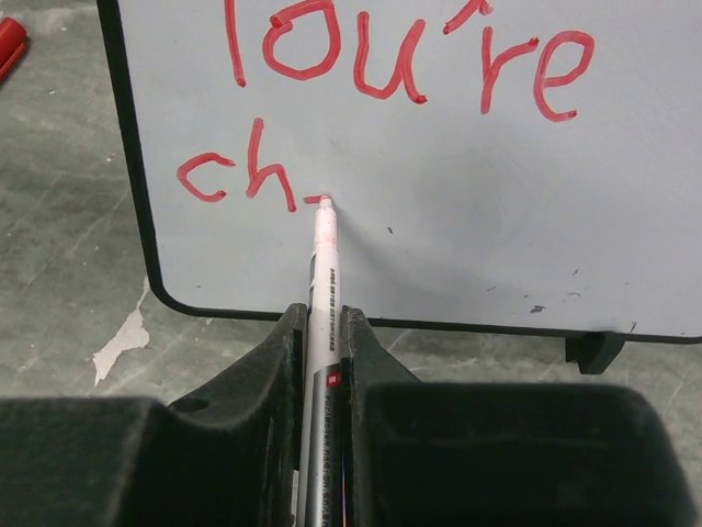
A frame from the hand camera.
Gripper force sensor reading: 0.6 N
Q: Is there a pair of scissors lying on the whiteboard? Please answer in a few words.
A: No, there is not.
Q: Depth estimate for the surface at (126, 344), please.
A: ~23.6 centimeters
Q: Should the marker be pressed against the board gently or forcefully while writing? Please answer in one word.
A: Gently
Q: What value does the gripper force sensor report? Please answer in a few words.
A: 0.6 N
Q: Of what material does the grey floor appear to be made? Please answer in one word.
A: Concrete
